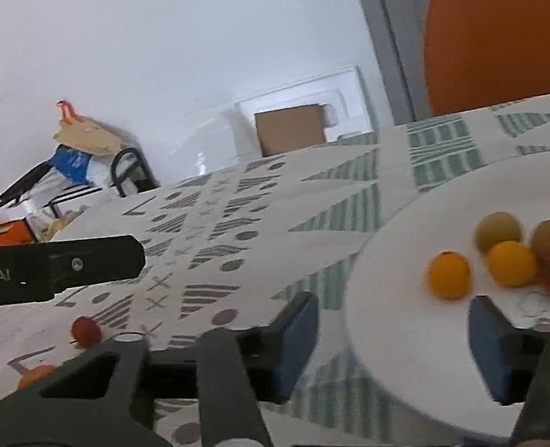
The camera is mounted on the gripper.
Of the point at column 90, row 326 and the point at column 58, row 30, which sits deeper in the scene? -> the point at column 58, row 30
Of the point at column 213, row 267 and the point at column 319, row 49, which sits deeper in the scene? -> the point at column 319, row 49
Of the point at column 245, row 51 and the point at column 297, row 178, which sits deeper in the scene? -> the point at column 245, row 51
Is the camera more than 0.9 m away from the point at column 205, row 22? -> yes
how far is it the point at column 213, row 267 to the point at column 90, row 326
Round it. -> 0.1 m
